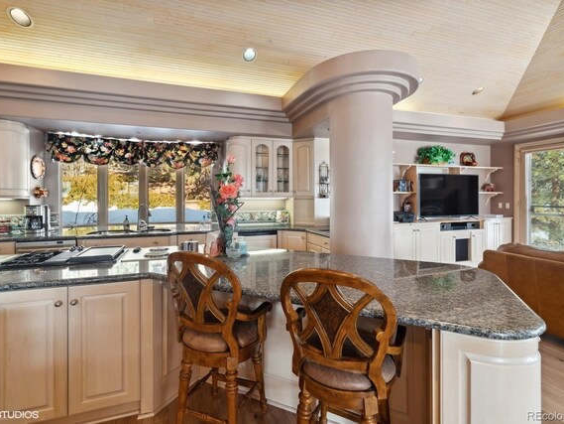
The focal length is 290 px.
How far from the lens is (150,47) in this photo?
11.6ft

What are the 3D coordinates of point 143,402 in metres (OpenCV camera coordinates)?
(-0.87, 1.19, 1.81)

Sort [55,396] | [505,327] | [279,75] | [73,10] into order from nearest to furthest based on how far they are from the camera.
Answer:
[505,327] < [55,396] < [73,10] < [279,75]

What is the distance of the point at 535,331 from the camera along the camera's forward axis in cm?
101

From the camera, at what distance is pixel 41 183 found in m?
4.24

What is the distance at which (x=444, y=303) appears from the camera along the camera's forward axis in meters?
1.25

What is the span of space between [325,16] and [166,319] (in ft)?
11.6

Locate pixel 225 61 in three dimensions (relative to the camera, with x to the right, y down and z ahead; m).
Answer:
(-0.75, -2.00, 3.88)

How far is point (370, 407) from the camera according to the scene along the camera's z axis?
43.9 inches

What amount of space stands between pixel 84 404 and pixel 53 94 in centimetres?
348

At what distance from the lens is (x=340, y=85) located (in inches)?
124

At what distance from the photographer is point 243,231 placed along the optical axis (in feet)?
14.6

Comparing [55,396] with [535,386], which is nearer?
[535,386]

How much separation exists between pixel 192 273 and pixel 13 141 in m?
3.85

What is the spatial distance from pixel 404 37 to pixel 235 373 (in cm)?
434

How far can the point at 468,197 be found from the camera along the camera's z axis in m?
5.89

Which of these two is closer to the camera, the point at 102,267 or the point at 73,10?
the point at 102,267

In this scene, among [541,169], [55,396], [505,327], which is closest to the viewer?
[505,327]

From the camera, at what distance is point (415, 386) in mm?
1504

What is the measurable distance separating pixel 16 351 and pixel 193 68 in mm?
3580

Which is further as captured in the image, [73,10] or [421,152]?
[421,152]

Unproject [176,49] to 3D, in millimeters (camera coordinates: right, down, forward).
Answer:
(-1307, -2015, 3615)

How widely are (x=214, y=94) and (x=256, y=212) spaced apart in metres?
2.07
